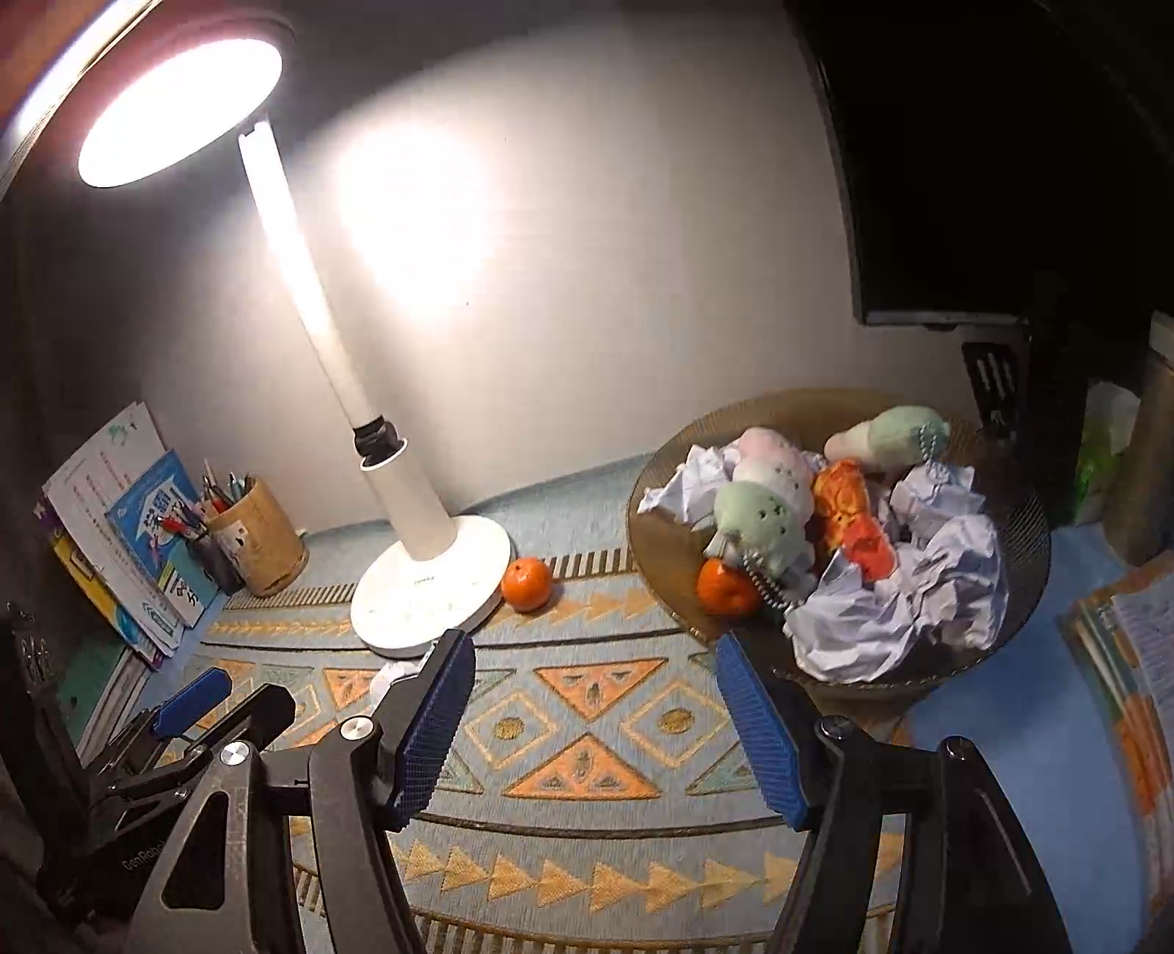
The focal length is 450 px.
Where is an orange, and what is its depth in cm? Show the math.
Location: (527, 581)
Opposite edges: (526, 557), (526, 611)
Size in pixels = 611 − 557 = 54 px
Actual size ≈ 3.9 cm
Distance from the camera = focal length × actual size ÷ size in pixels = 450 × 3.9 ÷ 54 = 32.5 cm
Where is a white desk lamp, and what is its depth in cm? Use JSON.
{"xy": [434, 581], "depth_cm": 35.6}
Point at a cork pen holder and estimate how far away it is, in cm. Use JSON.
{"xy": [254, 531], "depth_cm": 40.1}
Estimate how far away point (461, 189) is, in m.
0.27
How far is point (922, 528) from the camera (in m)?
0.20
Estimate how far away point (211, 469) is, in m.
0.45
